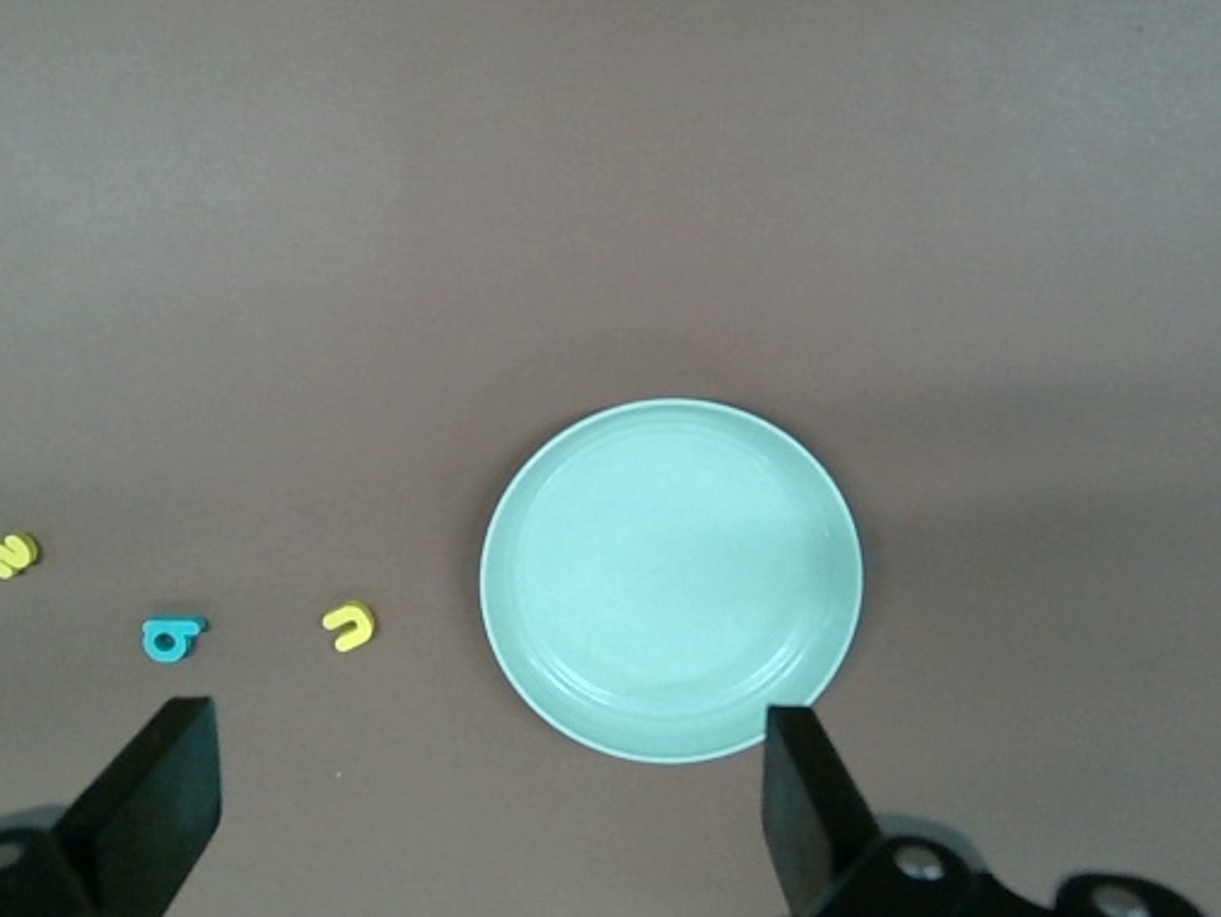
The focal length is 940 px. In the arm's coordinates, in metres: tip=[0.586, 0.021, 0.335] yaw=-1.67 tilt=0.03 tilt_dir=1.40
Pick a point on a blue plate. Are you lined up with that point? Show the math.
Blue plate: pixel (669, 563)
Where the gripper would land: (553, 433)
Error right in the picture ~ 0.061 m
Error up in the picture ~ -0.075 m
Picture right, in the arm's axes = (cos(yaw), sin(yaw)) = (cos(-1.67), sin(-1.67)) = (-0.099, -0.995)
Picture up, in the arm's axes = (-sin(yaw), cos(yaw)) = (0.995, -0.099)
Move = error right * picture right + error up * picture up = 0.061 * (-0.099, -0.995) + (-0.075) * (0.995, -0.099) = (-0.081, -0.053) m
Target = tip + move = (0.586, 0.021) + (-0.081, -0.053) = (0.505, -0.032) m
Distance to move = sqrt((-0.081)**2 + (-0.053)**2) = 0.097 m
Lined up (within 0.02 m)? 0.097 >= 0.02, so no
